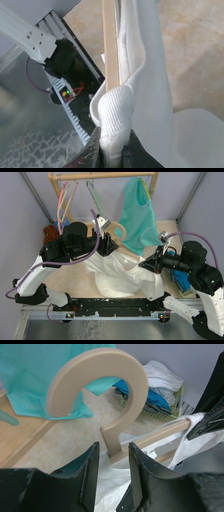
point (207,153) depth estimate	49 cm
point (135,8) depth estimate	17 cm
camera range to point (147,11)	18 cm
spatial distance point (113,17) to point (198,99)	44 cm
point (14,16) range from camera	52 cm
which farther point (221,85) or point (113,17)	point (221,85)
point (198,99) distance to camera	55 cm
